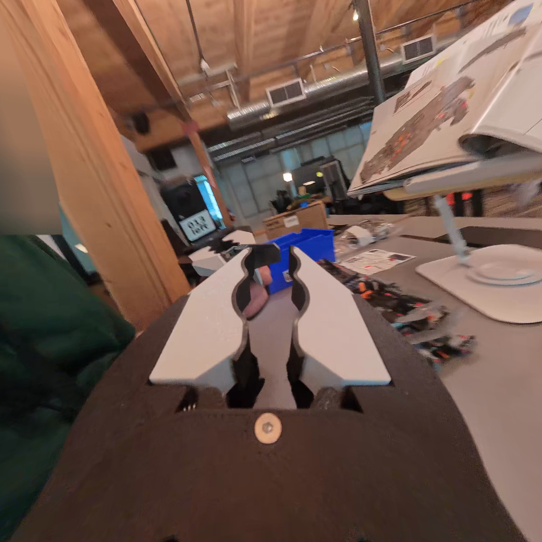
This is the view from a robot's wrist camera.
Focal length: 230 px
**Question:** Please tell me the depth of the spot at pixel (309, 20) as seen from the camera.
(A) 233 cm
(B) 358 cm
(C) 99 cm
(D) 152 cm
**Answer:** B

**Question:** Tell me the distance between the camera and the spot at pixel (220, 232).
(A) 15 cm
(B) 30 cm
**Answer:** B

**Question:** Camera-to-spot at pixel (191, 54) range?
(A) 677 cm
(B) 346 cm
(C) 1324 cm
(D) 177 cm
**Answer:** B

